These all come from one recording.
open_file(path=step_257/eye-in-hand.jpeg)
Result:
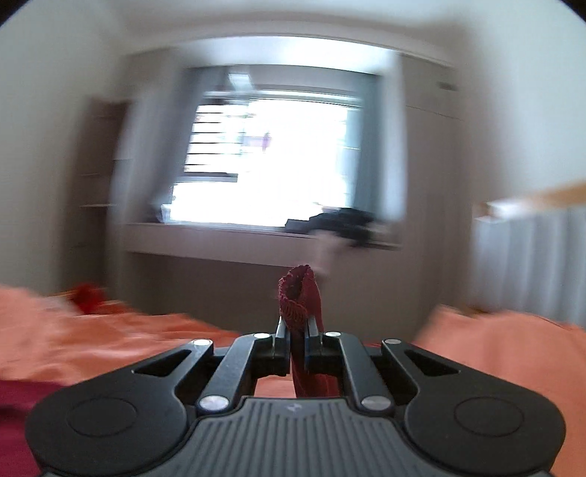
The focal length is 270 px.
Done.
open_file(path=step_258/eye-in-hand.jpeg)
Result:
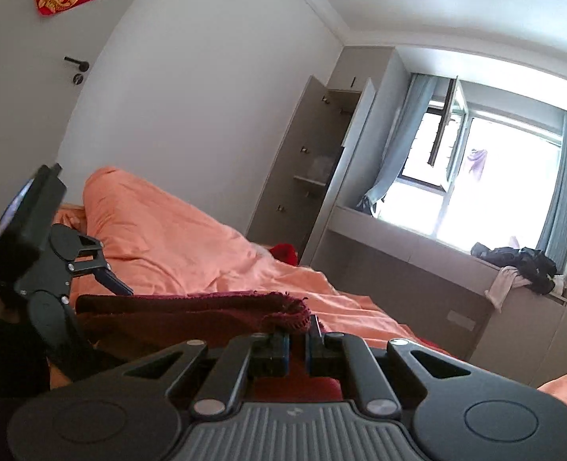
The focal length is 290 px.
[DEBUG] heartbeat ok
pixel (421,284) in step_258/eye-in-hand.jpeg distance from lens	2.19m
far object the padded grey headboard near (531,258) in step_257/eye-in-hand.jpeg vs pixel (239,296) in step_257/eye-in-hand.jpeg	Pixel (239,296) in step_257/eye-in-hand.jpeg
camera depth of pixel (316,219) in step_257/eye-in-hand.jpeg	1.81m
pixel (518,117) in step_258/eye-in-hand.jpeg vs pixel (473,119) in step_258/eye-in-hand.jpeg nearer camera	Pixel (518,117) in step_258/eye-in-hand.jpeg
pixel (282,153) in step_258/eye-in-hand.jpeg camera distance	2.42m
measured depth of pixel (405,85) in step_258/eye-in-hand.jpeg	2.47m
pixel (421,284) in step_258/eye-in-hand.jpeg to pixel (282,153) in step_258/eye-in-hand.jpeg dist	1.59m
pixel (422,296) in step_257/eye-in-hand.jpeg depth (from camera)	1.69m
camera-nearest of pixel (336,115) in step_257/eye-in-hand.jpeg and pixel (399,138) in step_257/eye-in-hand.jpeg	Pixel (399,138) in step_257/eye-in-hand.jpeg
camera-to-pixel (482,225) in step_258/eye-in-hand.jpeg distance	2.24m
